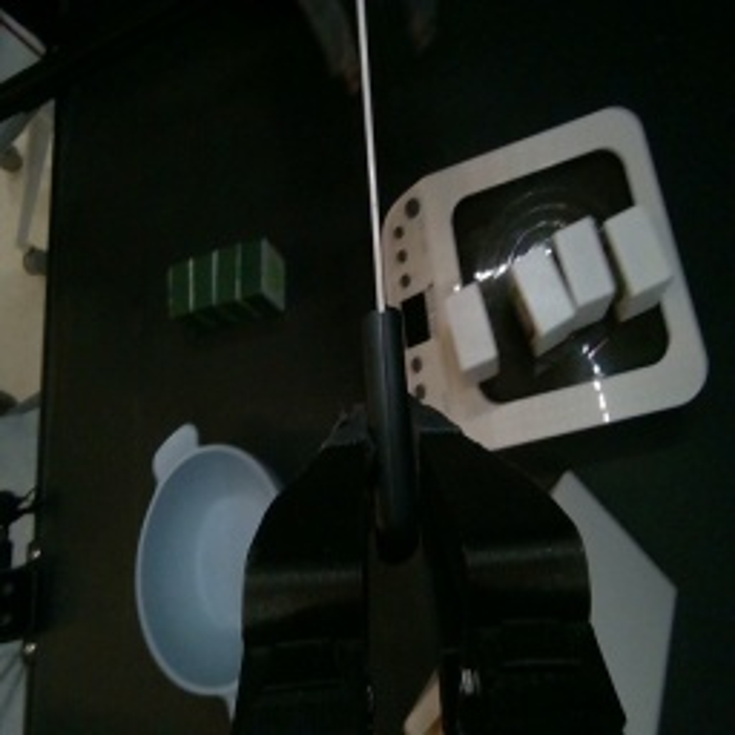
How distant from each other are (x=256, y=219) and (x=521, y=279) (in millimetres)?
264

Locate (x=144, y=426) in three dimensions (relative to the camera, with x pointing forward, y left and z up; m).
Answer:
(0.438, 0.220, -0.044)

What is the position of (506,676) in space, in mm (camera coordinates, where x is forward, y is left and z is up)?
(67, -20, -35)

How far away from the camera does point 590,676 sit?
6.6 cm

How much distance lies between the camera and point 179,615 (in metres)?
0.33

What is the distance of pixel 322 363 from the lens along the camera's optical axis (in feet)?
1.27

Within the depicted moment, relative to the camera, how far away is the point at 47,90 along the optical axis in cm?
58.9

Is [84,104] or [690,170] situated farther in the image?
[84,104]

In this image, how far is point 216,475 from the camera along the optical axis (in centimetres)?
36.5

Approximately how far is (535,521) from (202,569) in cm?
34.4

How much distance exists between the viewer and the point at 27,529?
17.40 inches

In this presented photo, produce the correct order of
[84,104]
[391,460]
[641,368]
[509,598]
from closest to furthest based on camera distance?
[509,598], [391,460], [641,368], [84,104]

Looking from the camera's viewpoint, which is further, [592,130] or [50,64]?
[50,64]

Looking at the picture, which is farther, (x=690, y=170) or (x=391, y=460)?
(x=690, y=170)

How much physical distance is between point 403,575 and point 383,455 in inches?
9.29

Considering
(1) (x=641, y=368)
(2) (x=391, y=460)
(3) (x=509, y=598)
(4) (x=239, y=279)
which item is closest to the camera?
(3) (x=509, y=598)

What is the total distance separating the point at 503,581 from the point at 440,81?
1.314ft

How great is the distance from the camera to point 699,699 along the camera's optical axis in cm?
26.1

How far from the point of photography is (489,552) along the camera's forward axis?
0.237ft

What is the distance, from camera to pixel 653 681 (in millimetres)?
263

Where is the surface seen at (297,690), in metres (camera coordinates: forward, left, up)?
(0.066, 0.011, -0.036)

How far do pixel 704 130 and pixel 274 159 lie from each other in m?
0.36

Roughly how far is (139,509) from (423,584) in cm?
27.3
